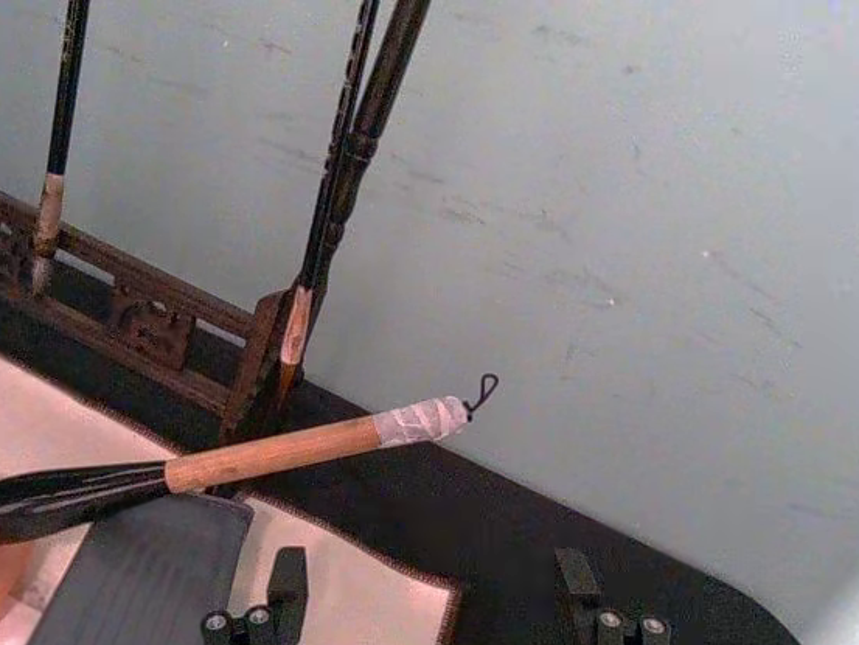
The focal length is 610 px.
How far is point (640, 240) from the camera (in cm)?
38.9
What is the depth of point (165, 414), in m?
0.377
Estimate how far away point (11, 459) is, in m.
0.314
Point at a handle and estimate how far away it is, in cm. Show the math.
Location: (434, 418)
Opposite edges: (167, 481), (467, 412)
Size in the image = sqrt((467 - 167)^2 + (481 - 412)^2) = 308 px
Physical size ≈ 11.6 cm
Depth = focal length * physical size / size in the image = 610 * 11.6 / 308 = 23.0 cm
